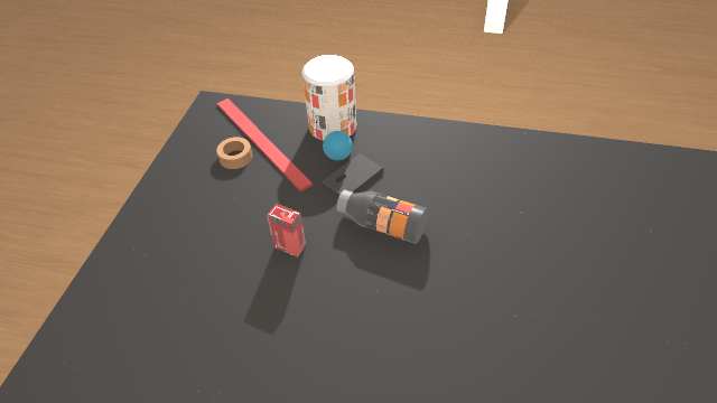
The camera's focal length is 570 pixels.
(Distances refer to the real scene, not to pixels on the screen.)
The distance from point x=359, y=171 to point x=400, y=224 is 13.7 cm.
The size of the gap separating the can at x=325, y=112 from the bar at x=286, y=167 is 5.8 cm.
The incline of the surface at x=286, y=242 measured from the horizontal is 90 degrees.
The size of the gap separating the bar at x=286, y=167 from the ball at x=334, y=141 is 4.4 cm.
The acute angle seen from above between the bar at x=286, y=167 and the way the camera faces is 35 degrees.
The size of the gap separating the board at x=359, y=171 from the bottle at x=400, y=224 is 0.9 cm.
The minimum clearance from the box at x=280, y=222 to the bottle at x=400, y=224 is 5.8 cm.
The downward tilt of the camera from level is 47 degrees.
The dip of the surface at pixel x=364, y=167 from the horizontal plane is 0 degrees.
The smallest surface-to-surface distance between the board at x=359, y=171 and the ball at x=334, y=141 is 0.7 cm.
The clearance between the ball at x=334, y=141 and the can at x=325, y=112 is 0.9 cm.
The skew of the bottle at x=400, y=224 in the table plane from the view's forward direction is 63 degrees.
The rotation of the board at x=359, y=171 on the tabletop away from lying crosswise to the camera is 46 degrees.
